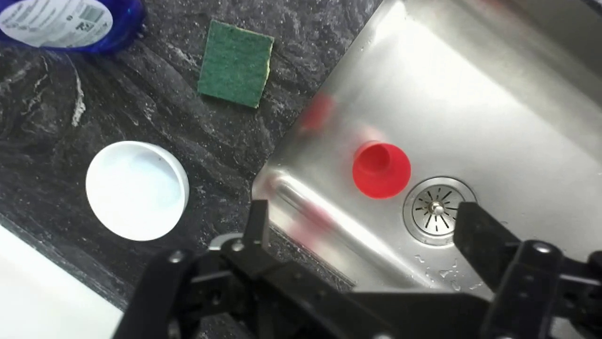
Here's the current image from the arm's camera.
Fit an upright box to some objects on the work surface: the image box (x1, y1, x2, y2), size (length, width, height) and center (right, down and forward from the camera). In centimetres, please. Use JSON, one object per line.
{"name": "white bowl", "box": [86, 141, 189, 241], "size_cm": [11.7, 11.1, 5.1], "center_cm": [-18.3, 2.2, 41.1]}

